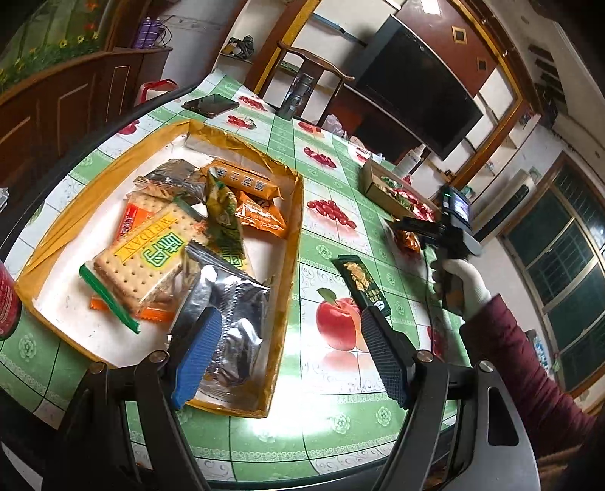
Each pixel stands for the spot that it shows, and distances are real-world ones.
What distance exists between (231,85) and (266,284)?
1.988 ft

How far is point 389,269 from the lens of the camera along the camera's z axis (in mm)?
349

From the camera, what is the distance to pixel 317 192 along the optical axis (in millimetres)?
388

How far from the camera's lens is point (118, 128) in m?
0.24

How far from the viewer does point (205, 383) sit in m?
0.12

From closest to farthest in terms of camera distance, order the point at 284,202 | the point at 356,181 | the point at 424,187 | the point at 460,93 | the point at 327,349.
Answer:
the point at 327,349
the point at 284,202
the point at 356,181
the point at 460,93
the point at 424,187

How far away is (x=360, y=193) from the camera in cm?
49.3

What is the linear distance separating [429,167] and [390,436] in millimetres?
2450

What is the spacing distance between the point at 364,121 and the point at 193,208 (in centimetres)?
183.3

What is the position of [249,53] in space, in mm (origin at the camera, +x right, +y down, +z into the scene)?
(-268, -1248, 1094)

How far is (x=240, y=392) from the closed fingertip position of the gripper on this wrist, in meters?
0.07

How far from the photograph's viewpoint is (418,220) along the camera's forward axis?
358 millimetres

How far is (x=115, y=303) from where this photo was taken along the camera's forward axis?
111mm

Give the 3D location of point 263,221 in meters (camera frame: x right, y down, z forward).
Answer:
(-0.028, -0.027, 0.236)

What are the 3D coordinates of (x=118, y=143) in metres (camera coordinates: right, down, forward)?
(-0.235, -0.142, 0.229)

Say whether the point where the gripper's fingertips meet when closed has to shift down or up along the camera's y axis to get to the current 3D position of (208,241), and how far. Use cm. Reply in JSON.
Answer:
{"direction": "up", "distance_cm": 3.9}

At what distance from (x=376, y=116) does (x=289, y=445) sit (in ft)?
6.48

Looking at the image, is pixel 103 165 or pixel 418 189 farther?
pixel 418 189

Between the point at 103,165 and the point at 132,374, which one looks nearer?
the point at 132,374

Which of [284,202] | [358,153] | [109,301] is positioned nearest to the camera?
[109,301]

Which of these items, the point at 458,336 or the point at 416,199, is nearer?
the point at 458,336

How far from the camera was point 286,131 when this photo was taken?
0.53 m

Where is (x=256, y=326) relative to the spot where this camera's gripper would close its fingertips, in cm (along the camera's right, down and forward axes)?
(-2.3, 1.8, 1.7)

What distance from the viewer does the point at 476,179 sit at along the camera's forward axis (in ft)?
6.40

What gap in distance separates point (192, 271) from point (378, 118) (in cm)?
192.2

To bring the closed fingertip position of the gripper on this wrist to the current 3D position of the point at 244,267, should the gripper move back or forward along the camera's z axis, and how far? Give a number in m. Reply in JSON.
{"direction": "forward", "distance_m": 0.064}

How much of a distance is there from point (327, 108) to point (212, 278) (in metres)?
1.27
